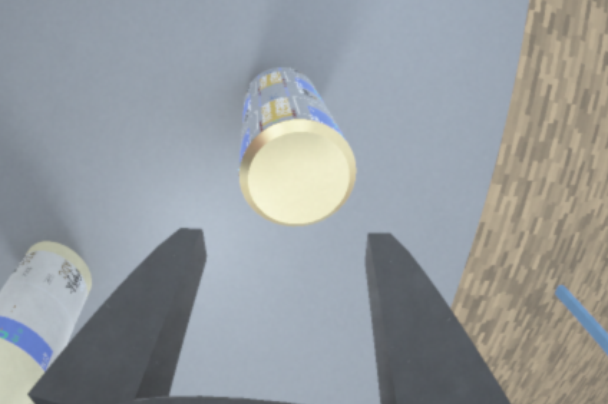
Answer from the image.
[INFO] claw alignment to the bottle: 18.8 cm left, 12.4 cm down
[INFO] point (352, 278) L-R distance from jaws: 4.2 cm right
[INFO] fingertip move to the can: 0.1 cm right, 1.1 cm up, 5.2 cm forward
